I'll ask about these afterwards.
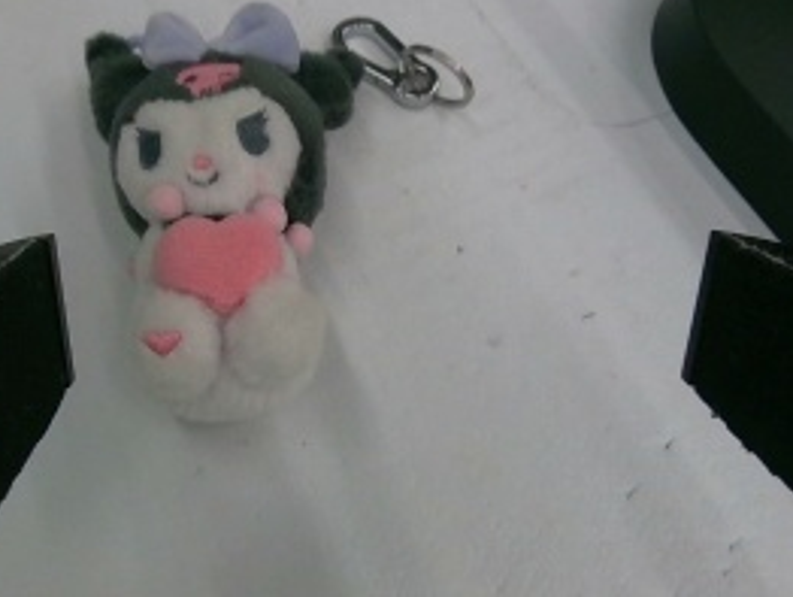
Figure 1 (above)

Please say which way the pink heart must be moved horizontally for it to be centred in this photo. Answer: Right
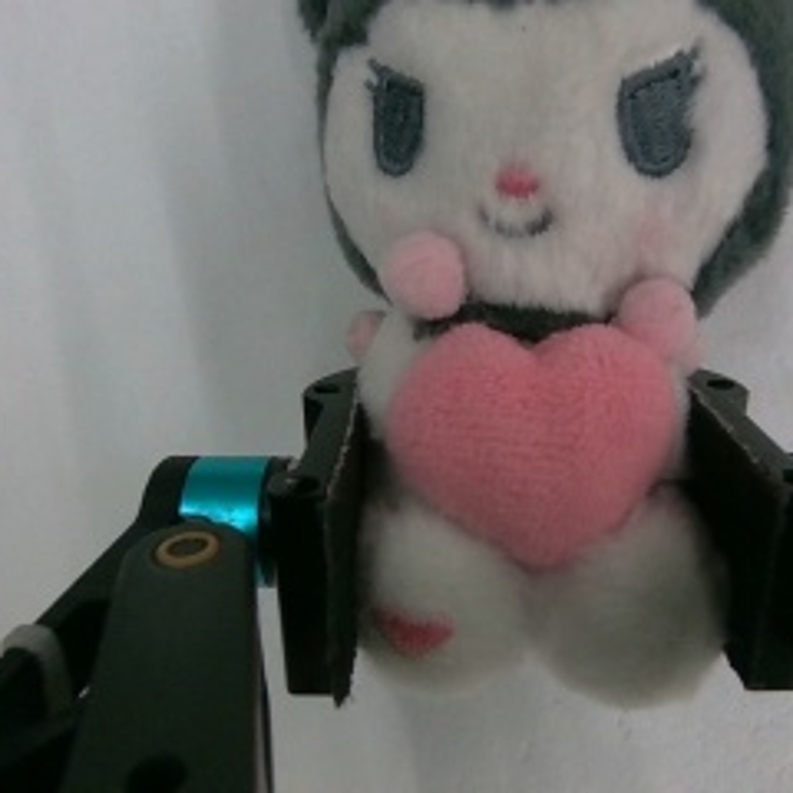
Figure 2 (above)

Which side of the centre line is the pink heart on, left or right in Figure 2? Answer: Right
